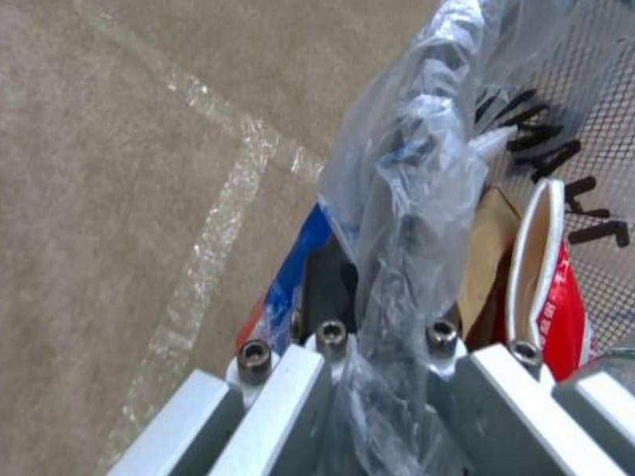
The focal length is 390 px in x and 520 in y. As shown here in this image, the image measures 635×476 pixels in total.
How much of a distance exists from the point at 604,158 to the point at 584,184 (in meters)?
0.013

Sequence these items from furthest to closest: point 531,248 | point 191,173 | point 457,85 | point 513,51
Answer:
1. point 191,173
2. point 531,248
3. point 513,51
4. point 457,85

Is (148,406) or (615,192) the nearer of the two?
(615,192)

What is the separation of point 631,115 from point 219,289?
16.17 inches

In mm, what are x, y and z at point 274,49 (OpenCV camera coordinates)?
(-75, -249, 676)

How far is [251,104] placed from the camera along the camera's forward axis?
1.995 feet

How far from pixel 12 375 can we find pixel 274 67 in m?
0.482

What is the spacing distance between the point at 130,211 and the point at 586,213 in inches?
18.27

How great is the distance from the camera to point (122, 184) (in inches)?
19.14

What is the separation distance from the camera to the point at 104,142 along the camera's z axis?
502 millimetres

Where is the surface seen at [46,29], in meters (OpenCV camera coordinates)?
(-0.382, -0.220, 0.543)

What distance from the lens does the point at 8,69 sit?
500 mm

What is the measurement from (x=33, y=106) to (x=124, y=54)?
134 millimetres

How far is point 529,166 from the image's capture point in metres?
0.181

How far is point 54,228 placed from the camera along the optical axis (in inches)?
17.27

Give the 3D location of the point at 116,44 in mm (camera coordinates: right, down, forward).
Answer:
(-298, -215, 571)

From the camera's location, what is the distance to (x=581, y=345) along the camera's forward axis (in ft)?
0.538

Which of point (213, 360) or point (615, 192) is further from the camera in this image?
point (213, 360)

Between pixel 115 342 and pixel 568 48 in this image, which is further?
pixel 115 342

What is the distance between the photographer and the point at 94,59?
1.801 feet

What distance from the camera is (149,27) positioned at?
60.7 centimetres

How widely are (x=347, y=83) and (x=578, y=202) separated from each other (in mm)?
556

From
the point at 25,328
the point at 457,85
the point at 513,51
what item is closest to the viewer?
the point at 457,85
